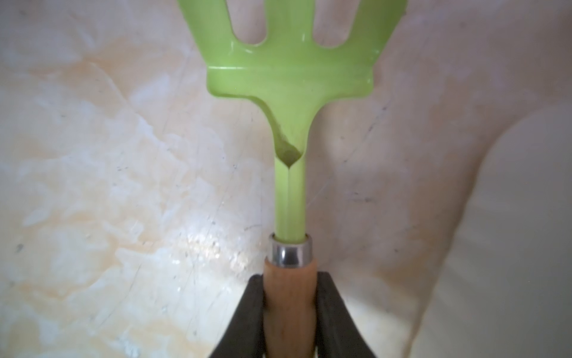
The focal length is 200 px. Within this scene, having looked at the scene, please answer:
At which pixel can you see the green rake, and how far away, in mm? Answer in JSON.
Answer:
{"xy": [289, 77], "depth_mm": 87}

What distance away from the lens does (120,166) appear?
0.370 feet

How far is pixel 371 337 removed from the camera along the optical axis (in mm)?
117

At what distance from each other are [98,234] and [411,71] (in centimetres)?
19.5

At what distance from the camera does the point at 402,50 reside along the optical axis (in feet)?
0.346

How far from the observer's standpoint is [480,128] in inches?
4.22

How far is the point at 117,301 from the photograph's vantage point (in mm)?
119

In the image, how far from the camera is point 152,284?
118mm

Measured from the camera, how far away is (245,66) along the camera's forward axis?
8.7cm

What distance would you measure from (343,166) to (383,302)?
0.077 metres

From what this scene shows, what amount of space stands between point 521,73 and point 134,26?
0.207m

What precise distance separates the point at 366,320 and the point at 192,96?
15.4 centimetres

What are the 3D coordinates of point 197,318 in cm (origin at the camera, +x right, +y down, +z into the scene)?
(-5.4, 7.8, 11.8)

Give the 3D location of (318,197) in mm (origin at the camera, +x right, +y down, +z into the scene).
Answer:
(17, 11, 112)

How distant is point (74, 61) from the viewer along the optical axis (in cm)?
10.9
